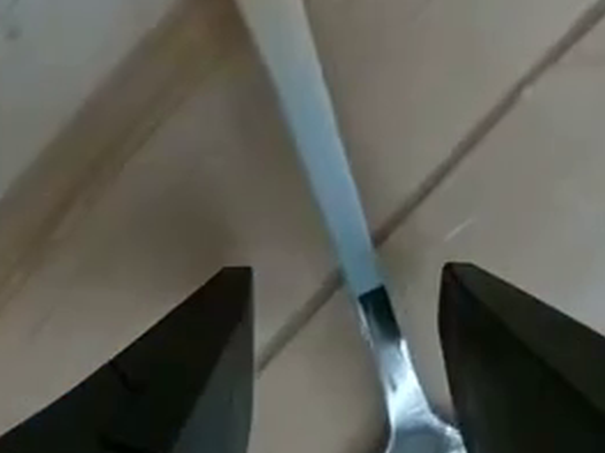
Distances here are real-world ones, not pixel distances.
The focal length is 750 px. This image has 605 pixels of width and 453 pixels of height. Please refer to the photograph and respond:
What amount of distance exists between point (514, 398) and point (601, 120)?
0.06 m

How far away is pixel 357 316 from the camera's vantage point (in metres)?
0.12

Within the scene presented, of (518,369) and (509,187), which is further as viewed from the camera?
(509,187)

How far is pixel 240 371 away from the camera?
0.291 feet

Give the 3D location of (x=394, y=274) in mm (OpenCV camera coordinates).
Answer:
(15, 8, 121)

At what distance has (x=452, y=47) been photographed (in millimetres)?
111

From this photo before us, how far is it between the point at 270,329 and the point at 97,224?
3.2 cm

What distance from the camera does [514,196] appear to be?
0.390 ft

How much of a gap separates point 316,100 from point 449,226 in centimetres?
3.0

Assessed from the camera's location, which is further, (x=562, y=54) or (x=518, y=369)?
(x=562, y=54)

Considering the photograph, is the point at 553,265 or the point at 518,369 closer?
the point at 518,369

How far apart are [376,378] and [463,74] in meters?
0.05

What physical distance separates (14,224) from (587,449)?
83mm

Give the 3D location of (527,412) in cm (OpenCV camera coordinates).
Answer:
(2.3, 1.9, 7.9)

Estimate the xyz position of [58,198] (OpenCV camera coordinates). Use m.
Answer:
(-0.036, -0.004, 0.111)

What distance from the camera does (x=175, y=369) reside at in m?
0.07

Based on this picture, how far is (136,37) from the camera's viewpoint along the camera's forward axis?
4.13 inches

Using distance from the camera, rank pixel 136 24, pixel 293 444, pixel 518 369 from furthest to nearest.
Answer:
pixel 293 444 → pixel 136 24 → pixel 518 369

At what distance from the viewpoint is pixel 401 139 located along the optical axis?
0.374 ft

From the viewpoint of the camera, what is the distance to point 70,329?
0.385ft

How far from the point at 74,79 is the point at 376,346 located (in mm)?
62

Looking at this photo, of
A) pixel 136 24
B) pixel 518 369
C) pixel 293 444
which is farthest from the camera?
pixel 293 444

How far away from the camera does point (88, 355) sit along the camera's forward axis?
119mm
